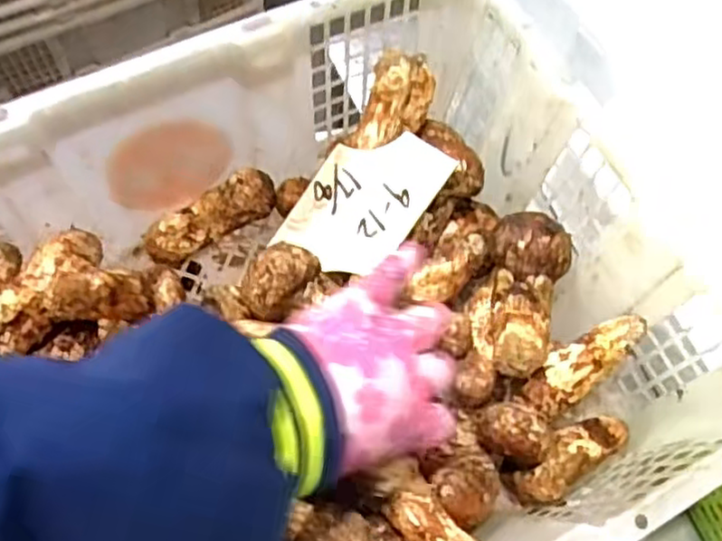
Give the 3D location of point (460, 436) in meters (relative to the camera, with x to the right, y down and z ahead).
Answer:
(0.063, 0.106, 0.446)

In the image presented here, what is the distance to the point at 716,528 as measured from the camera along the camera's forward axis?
488 mm

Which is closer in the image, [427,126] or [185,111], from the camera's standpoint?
[185,111]

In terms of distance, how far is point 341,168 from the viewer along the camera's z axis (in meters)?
0.488

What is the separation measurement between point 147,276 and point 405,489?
0.225 meters

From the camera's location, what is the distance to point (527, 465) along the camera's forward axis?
17.03 inches

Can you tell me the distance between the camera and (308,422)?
28.4 centimetres

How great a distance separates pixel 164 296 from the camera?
18.60 inches

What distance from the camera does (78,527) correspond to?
0.220 metres

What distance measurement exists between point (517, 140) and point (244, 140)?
0.618 feet

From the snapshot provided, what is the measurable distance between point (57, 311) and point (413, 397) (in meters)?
0.236

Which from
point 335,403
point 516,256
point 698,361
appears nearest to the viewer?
point 335,403

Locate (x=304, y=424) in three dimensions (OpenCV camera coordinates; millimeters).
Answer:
(-23, 63, 283)

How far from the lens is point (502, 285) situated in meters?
0.455

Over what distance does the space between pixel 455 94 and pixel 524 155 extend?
0.090 meters

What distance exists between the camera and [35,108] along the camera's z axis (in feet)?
1.303

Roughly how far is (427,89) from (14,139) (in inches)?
10.68

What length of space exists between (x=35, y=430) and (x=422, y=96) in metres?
0.363

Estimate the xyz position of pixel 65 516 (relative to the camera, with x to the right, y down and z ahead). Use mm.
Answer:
(-92, 77, 217)

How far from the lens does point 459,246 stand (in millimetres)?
493

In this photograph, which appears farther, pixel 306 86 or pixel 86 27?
pixel 86 27

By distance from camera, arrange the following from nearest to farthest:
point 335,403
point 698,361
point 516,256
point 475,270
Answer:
point 335,403
point 698,361
point 516,256
point 475,270

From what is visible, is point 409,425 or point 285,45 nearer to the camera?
point 409,425
